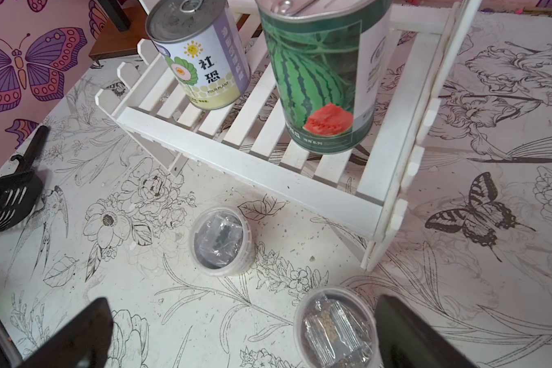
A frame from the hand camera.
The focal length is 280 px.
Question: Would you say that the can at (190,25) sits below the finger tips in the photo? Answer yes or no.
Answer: No.

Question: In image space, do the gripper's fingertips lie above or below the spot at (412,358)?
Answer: Above.

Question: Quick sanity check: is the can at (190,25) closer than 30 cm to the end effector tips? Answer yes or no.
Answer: Yes.

